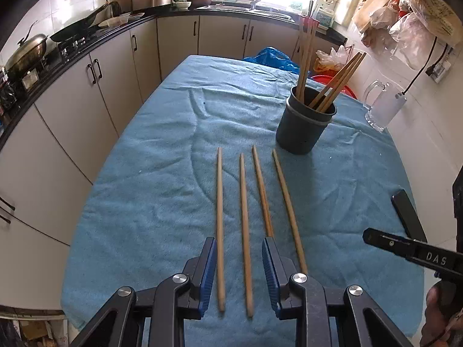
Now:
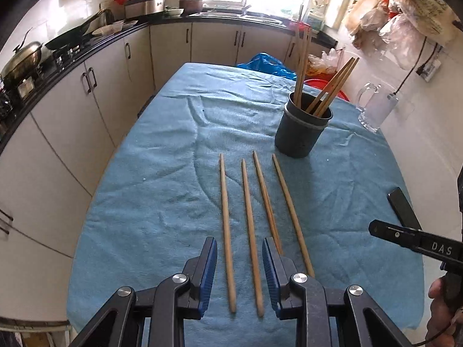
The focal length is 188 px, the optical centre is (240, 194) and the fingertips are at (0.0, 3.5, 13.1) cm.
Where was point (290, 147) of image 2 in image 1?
[291, 143]
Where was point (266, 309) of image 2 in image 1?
[256, 309]
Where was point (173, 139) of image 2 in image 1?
[172, 131]
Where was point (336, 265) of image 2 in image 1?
[334, 267]
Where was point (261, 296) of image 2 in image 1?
[251, 295]
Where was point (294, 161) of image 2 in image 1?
[295, 158]
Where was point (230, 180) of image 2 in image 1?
[227, 175]
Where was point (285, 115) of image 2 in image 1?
[287, 109]
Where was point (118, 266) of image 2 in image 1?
[111, 259]
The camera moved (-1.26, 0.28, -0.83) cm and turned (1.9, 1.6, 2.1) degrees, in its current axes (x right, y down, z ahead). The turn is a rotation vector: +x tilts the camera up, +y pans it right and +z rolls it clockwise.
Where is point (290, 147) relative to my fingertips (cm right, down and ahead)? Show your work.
Same point in image 1: (291, 143)
Lens distortion: small
Without the rotation = (291, 143) rotated by (-1.9, -1.6, -2.1) degrees = (283, 148)
Disparity in x = 283 − 290 = -7 px, too small to triangulate
Depth by eye ≈ 31.8 cm
Right of the camera ≈ 9.0 cm
Down from the camera ≈ -8.3 cm
From the fingertips = (right, down, depth) − fingertips = (9.0, -8.3, 31.8) − (0.0, 3.5, 13.1) = (9.0, -11.8, 18.7) cm
Between the fingers? no
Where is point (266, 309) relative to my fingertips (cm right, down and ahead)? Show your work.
Same point in image 1: (256, 309)
Lens distortion: large, but it mostly cancels out here
Without the rotation = (256, 309) rotated by (-1.9, -1.6, -2.1) degrees = (255, 317)
Disparity in x = 255 − 266 = -11 px
Pixels from centre = 255 − 240 = 15 px
Depth = (focal length × move right − pixels from centre × move ahead) / disparity = (188 × (-1.26) − 15 × (-0.83)) / (-11) = (-236.88 − (-12.45)) / (-11) = -224.43 / (-11) = 20.4 cm
Right of the camera ≈ 3.3 cm
Down from the camera ≈ 14.5 cm
From the fingertips = (right, down, depth) − fingertips = (3.3, 14.5, 20.4) − (0.0, 3.5, 13.1) = (3.3, 11.0, 7.3) cm
Between the fingers? no
